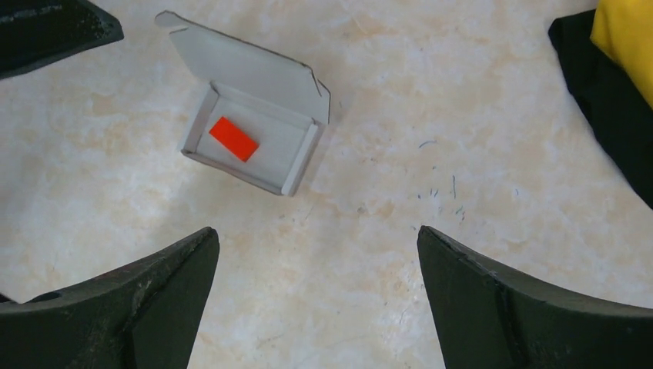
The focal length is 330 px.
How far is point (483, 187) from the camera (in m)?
0.356
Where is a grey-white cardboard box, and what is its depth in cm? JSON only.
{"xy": [266, 92], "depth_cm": 33.5}
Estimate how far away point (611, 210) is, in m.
0.346
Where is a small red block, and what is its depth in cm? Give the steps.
Position in the image: (225, 132)
Edges: (215, 124), (251, 154)
Span in pixels = √((251 - 215)² + (154 - 124)²) = 47 px
True span ≈ 5.3 cm
Depth = focal length × true span / span in pixels = 330 × 5.3 / 47 = 37.2 cm
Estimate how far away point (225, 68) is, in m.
0.309
